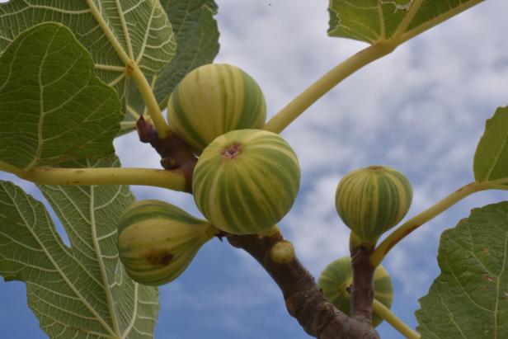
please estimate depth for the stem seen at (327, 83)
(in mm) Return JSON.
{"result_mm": 436}
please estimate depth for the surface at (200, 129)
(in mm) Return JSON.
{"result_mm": 417}
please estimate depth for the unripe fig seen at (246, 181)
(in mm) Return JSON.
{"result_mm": 375}
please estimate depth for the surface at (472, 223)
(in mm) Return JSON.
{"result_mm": 423}
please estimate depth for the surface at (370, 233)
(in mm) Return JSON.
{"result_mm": 445}
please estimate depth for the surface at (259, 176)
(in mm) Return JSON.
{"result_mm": 376}
